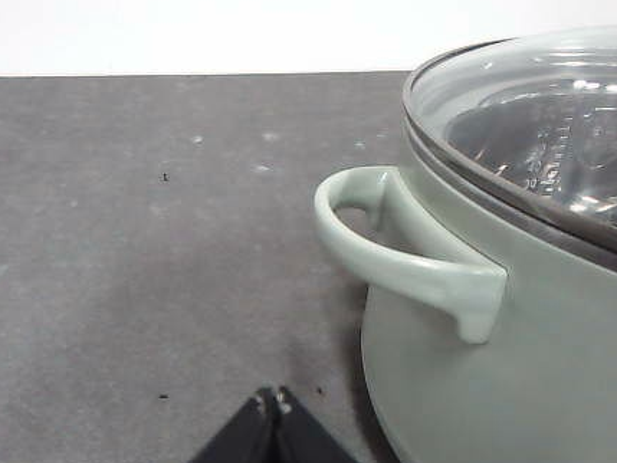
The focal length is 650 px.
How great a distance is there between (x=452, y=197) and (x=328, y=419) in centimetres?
13.9

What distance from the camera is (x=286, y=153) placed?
0.56 meters

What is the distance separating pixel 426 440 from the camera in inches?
8.99

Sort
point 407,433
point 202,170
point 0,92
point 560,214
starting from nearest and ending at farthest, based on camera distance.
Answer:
point 560,214
point 407,433
point 202,170
point 0,92

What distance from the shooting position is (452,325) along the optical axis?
203 millimetres

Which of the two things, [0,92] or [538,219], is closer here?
[538,219]

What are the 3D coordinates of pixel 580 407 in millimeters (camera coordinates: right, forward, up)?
(71, 173, -46)

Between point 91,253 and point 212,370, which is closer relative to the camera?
point 212,370

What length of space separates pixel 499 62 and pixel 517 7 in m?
0.53

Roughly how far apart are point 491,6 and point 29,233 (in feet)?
1.91

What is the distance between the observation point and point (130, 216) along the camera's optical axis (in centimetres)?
44.8

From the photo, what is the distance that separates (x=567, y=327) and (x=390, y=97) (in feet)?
1.83

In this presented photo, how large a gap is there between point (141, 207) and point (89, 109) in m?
0.22

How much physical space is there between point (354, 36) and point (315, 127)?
196 mm

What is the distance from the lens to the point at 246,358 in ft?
1.06

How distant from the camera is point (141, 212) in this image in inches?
17.85

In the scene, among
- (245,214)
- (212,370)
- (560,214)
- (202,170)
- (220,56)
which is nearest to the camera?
(560,214)

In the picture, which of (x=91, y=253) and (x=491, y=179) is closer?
(x=491, y=179)

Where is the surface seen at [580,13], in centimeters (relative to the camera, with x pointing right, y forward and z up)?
(31.2, 79.4, 25.0)

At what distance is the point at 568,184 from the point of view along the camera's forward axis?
0.33 m

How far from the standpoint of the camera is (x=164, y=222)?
1.452ft

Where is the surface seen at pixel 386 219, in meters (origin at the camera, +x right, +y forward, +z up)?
(0.027, 0.230, 0.004)

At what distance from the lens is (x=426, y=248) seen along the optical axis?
0.20 m
